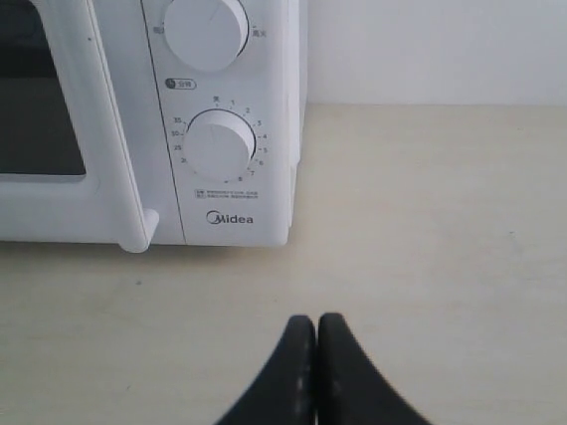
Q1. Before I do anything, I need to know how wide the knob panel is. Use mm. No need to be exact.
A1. 44 millimeters

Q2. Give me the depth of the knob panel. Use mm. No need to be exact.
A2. 310 millimeters

